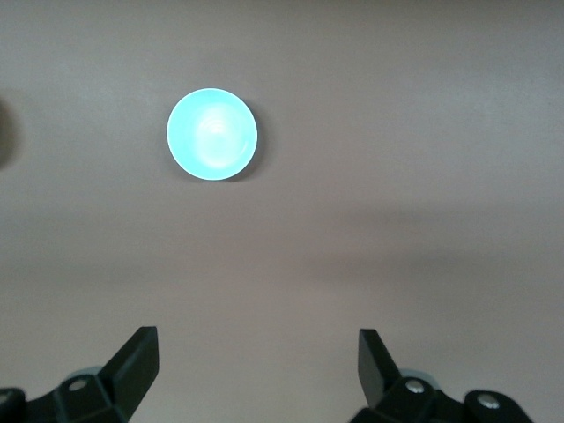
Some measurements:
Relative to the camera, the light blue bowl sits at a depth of 49 cm.
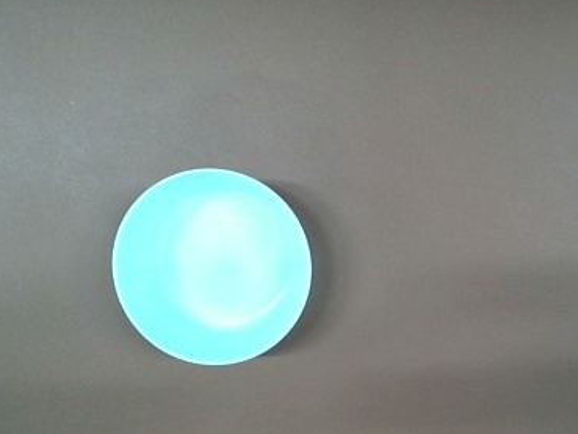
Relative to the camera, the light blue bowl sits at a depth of 40 cm.
